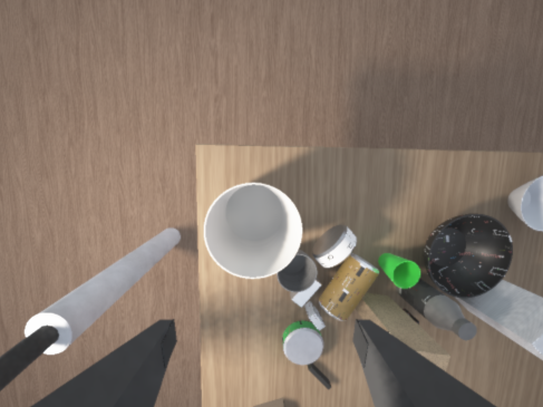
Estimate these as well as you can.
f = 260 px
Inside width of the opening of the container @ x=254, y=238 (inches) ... 5 inches
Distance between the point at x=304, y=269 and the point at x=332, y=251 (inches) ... 4 inches
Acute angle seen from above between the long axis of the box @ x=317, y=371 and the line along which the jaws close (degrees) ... 48 degrees
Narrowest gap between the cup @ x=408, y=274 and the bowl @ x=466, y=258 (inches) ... 1 inch
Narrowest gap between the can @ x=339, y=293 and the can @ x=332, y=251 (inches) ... 1 inch
